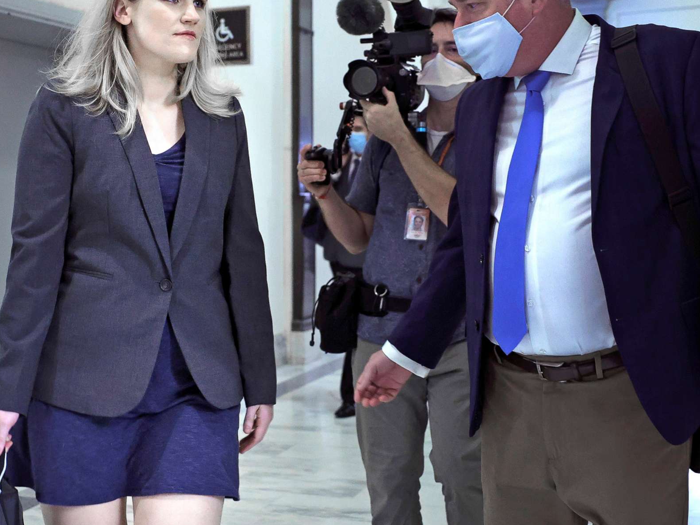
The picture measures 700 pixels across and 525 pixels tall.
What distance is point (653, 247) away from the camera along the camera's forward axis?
1.59 metres

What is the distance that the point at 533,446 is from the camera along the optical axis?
1.79 metres

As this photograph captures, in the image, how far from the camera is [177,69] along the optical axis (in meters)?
1.94

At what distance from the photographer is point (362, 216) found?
107 inches

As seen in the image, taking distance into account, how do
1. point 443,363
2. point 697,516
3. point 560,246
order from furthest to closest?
1. point 697,516
2. point 443,363
3. point 560,246

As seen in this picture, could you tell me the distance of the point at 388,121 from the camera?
237 cm

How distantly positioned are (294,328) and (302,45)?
6.85 feet

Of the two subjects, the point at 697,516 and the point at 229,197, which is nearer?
the point at 229,197

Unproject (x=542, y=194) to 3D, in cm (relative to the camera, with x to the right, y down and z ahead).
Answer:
(34, -12, 170)

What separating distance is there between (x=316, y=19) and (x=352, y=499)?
4518 mm

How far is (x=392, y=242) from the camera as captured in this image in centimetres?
254

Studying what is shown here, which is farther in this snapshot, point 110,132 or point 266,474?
point 266,474

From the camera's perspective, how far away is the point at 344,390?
17.2 ft

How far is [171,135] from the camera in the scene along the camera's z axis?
186 centimetres

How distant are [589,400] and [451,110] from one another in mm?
1091

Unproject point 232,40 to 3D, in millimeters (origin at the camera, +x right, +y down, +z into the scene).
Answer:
(-713, -1343, 5751)

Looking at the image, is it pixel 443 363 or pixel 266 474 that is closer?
pixel 443 363

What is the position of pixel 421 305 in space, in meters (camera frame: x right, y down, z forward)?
(0.15, 0.09, 1.96)

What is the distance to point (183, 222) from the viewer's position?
1.78 metres

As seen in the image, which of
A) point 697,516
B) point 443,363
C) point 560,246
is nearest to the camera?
point 560,246

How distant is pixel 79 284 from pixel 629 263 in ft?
3.16

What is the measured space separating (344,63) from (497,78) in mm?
6498

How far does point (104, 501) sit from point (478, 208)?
2.84 feet
